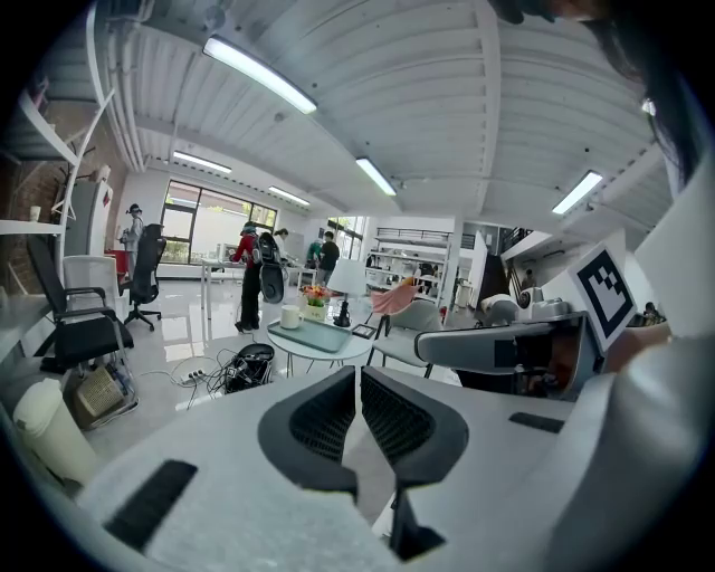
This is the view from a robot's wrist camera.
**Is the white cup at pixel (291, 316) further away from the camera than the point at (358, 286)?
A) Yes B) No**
B

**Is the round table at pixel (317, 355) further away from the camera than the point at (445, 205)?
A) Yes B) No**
B

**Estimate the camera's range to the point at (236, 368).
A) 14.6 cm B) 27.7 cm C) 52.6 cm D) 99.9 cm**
D

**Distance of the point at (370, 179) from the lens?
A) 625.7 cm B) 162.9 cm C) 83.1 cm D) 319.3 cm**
D

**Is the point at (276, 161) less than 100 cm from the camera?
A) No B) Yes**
A

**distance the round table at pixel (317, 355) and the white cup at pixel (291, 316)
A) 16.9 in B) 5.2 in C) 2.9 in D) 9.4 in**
D

